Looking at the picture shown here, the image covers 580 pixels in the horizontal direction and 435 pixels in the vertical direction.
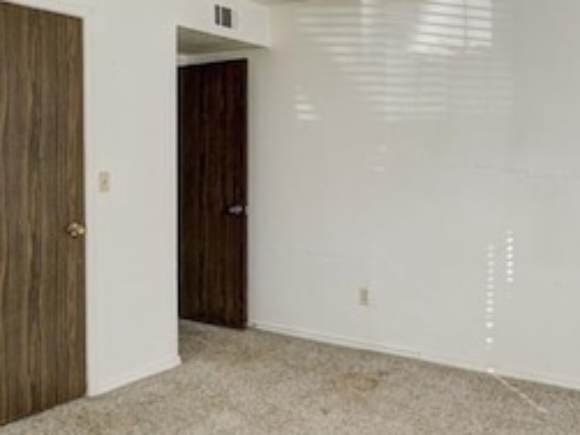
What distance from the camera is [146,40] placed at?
3946 millimetres

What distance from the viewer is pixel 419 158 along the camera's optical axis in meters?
4.39

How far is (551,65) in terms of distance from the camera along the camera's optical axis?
3.87 meters

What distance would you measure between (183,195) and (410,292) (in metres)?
2.01

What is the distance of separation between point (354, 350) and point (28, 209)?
238cm

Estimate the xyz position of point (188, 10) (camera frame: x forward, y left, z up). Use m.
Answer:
(4.23, 0.65, 1.31)

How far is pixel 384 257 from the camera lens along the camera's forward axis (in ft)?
15.1

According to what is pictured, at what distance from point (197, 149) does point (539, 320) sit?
277cm

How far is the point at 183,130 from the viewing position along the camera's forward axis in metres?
5.38

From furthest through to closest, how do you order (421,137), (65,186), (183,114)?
(183,114) > (421,137) > (65,186)

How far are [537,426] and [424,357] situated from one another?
3.74 feet

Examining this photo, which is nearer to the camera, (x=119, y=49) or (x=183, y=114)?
(x=119, y=49)

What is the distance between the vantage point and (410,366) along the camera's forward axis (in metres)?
4.33

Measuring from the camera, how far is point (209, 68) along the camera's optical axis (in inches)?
204

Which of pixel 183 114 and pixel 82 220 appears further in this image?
pixel 183 114

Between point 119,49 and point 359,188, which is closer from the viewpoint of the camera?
point 119,49

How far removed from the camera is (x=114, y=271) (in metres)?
3.83

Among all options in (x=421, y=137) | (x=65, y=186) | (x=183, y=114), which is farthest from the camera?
(x=183, y=114)

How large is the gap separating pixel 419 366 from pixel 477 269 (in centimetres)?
70

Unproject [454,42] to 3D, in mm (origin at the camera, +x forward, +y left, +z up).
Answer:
(4193, -1008, 1085)

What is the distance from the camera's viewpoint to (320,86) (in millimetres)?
4779

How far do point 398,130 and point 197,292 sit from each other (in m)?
2.08

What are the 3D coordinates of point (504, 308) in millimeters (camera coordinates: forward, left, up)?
(4142, -1274, -533)
